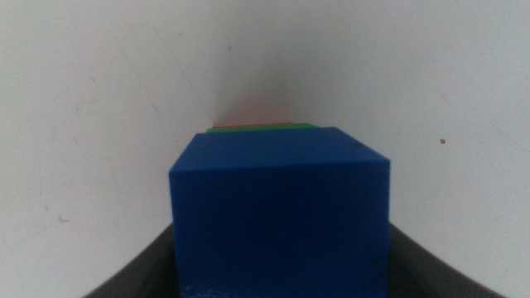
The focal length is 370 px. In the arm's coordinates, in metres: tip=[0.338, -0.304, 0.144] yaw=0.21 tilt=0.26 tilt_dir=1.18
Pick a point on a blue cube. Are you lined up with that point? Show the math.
Blue cube: pixel (280, 190)
Where the gripper would land: (277, 246)
Offset right in the picture ≈ -0.004 m
Offset up in the picture ≈ 0.026 m
Picture right, in the arm's axes = (cos(yaw), sin(yaw)) = (cos(0.21), sin(0.21)) = (0.978, 0.208)
Picture up, in the arm's axes = (-sin(yaw), cos(yaw)) = (-0.208, 0.978)
Move = offset right × picture right + offset up × picture up = -0.004 × (0.978, 0.208) + 0.026 × (-0.208, 0.978) = (-0.009, 0.025) m
Target = tip + move = (0.338, -0.304) + (-0.009, 0.025) = (0.329, -0.279) m
Length of the move = √((-0.009)² + 0.025²) = 0.027 m
Lined up (within 0.02 m)? 0.027 ≥ 0.02, so no
